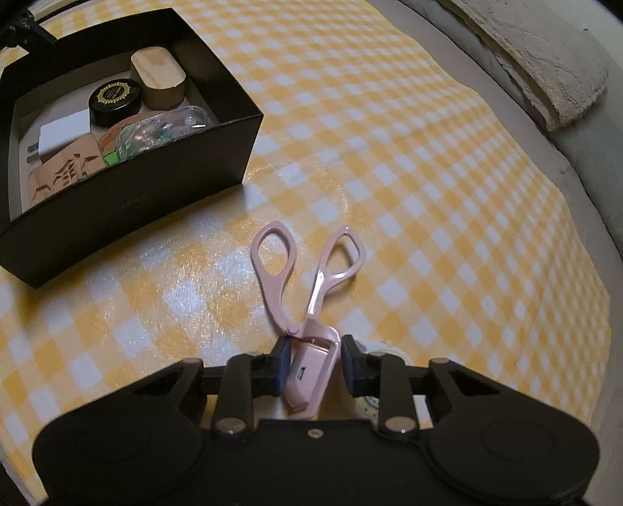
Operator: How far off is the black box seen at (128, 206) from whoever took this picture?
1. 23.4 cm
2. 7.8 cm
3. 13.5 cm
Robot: 3
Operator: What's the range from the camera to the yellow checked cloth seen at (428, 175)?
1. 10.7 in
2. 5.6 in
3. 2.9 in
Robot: 1
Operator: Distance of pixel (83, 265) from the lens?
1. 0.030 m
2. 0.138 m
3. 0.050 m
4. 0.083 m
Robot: 2
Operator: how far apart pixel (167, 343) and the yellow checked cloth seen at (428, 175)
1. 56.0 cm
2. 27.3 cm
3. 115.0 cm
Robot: 2
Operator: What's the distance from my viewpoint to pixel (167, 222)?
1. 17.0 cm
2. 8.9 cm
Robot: 1
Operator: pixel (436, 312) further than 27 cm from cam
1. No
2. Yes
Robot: 1
